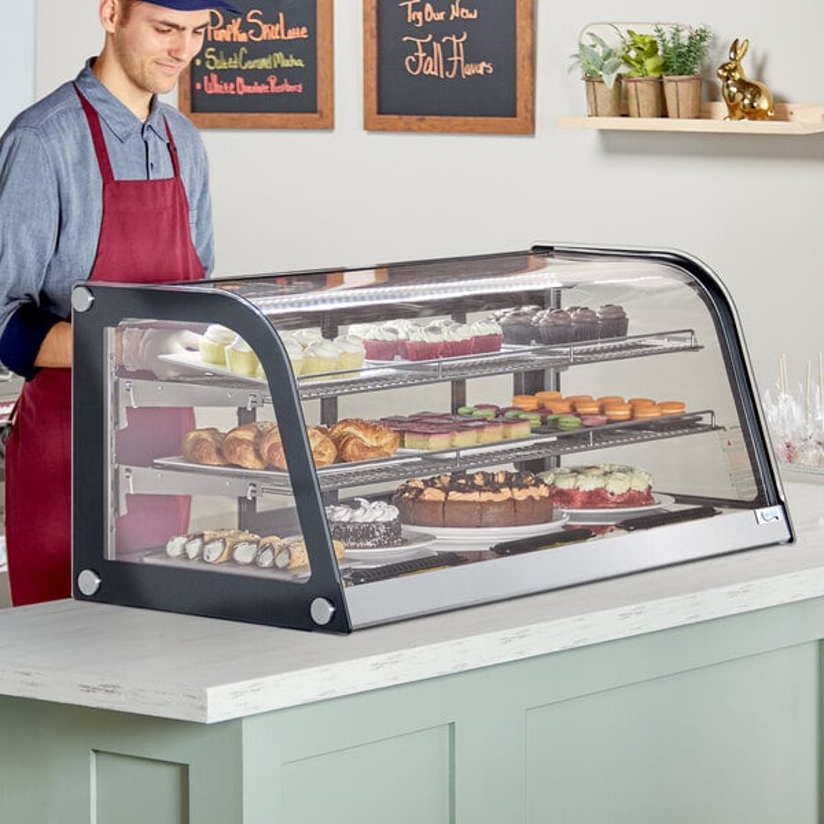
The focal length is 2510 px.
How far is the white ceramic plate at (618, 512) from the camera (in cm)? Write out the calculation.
Opposite edges: (566, 519), (674, 501)
Actual size ~ 16.3 cm
Size in pixels = sqrt((674 - 566)**2 + (519 - 501)**2) = 109 px
Distance from the camera = focal length * actual size / size in pixels = 2510 * 16.3 / 109 = 375.3 cm
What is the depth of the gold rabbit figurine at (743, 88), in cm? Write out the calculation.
Opposite edges: (735, 39), (753, 120)
Actual size ~ 20.4 cm
Size in pixels = sqrt((753 - 735)**2 + (120 - 39)**2) = 83 px
Distance from the camera = focal length * actual size / size in pixels = 2510 * 20.4 / 83 = 616.9 cm
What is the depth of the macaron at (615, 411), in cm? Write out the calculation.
Opposite edges: (602, 411), (632, 411)
Actual size ~ 4.6 cm
Size in pixels = 632 - 602 = 30 px
Distance from the camera = focal length * actual size / size in pixels = 2510 * 4.6 / 30 = 384.9 cm
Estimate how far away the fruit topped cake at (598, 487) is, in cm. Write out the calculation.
Opposite edges: (548, 488), (653, 485)
Actual size ~ 15.8 cm
Size in pixels = sqrt((653 - 548)**2 + (488 - 485)**2) = 105 px
Distance from the camera = focal length * actual size / size in pixels = 2510 * 15.8 / 105 = 377.7 cm
